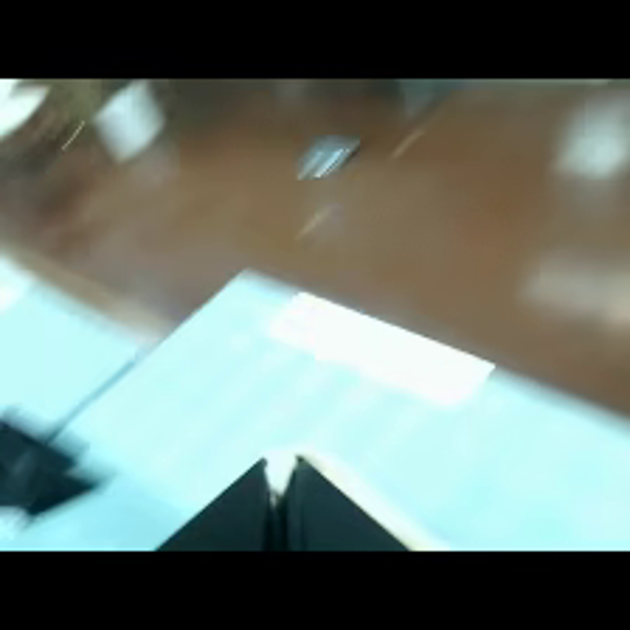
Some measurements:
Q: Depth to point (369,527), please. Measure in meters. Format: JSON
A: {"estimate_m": 0.143}
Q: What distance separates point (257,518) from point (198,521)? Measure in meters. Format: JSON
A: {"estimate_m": 0.014}
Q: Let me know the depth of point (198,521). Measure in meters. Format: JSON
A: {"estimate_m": 0.145}
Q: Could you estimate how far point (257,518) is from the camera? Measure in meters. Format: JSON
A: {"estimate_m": 0.150}
